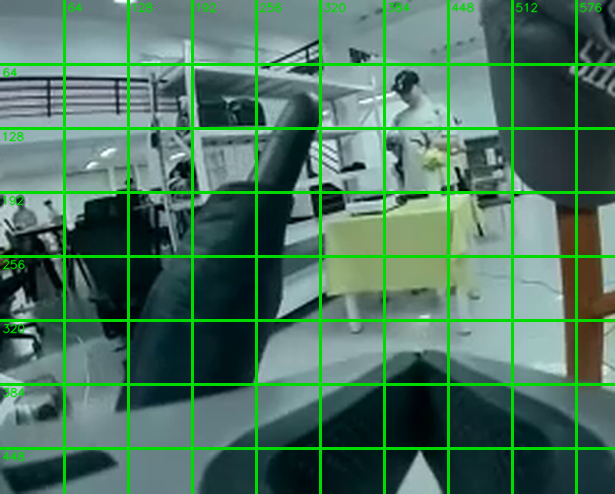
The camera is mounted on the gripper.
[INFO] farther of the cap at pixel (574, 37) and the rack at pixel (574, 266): rack
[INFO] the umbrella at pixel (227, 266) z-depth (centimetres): 17.4
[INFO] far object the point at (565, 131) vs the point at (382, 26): point at (382, 26)
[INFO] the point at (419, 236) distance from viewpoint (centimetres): 172.8
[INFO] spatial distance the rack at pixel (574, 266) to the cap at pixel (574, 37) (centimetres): 16.2
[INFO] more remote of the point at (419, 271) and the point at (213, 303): point at (419, 271)
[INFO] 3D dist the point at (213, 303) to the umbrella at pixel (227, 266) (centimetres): 1.8
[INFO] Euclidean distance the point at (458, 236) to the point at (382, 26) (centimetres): 299.0
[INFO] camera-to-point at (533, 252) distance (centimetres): 256.2
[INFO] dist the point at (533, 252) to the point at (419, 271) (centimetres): 157.1
